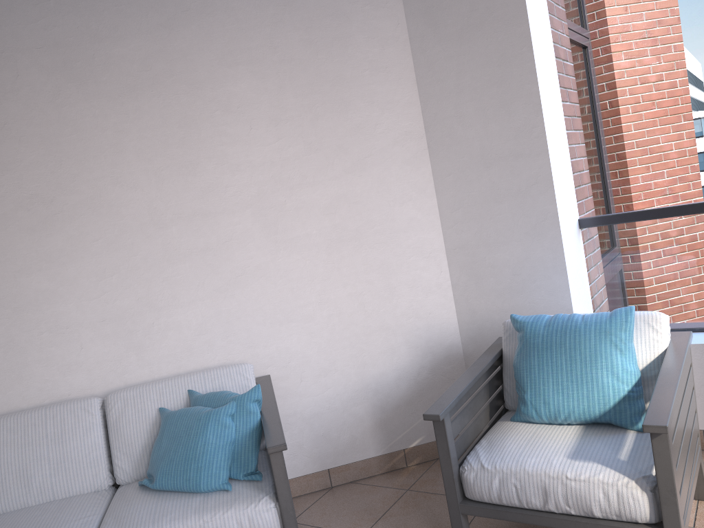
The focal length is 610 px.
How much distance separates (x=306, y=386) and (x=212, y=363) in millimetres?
477

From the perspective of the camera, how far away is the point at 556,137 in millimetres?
2872

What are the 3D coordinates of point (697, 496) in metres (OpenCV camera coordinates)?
(1.35, 0.91, 2.38)

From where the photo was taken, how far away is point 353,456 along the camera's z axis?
3092mm

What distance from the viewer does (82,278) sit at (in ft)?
9.17

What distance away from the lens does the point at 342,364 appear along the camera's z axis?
120 inches

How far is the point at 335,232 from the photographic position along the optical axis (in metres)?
3.00

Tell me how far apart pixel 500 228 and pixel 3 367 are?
7.83 feet

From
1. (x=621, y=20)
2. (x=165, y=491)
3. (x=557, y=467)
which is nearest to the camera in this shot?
(x=557, y=467)

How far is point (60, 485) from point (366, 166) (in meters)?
1.96

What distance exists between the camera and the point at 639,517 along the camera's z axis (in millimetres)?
1879

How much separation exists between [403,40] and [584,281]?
149cm

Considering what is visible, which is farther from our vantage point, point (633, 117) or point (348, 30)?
point (633, 117)

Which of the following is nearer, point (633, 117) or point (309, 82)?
point (309, 82)

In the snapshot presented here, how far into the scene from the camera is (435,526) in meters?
2.55

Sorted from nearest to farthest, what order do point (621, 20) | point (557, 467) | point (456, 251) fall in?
point (557, 467), point (456, 251), point (621, 20)

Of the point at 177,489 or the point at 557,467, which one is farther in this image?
the point at 177,489

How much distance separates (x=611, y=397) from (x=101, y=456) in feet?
6.78

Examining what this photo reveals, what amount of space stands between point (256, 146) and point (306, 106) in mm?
312

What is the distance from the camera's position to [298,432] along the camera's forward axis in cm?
303

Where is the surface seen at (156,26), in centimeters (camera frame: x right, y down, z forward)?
(-90, -109, 279)

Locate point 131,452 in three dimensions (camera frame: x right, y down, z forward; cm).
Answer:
(-94, 80, 259)

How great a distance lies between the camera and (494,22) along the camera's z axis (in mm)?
2773
